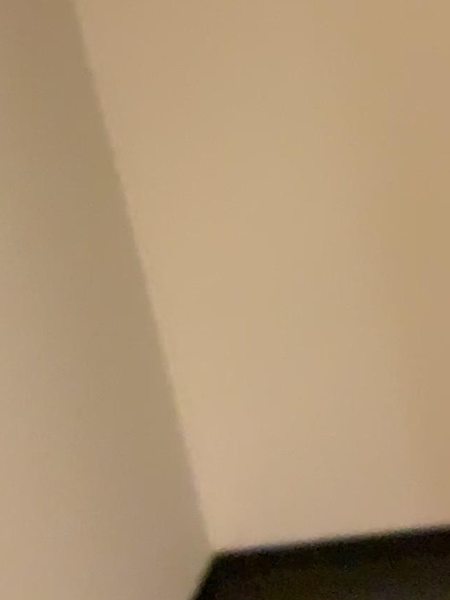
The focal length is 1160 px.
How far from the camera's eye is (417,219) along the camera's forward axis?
306cm

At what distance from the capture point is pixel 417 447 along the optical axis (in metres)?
3.24

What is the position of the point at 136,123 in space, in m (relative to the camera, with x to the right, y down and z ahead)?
(-0.24, -0.49, 3.17)

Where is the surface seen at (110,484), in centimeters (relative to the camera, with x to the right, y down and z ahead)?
(-28, 45, 291)

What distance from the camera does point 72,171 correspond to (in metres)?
2.97

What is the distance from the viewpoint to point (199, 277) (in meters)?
3.26

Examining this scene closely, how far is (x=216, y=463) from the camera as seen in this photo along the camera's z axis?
133 inches

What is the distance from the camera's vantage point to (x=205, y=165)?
3.17 meters

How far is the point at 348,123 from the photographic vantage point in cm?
304

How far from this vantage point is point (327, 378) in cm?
325

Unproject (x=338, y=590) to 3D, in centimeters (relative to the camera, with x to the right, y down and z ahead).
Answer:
(31, 78, 318)

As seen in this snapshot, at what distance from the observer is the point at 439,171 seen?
9.90 ft
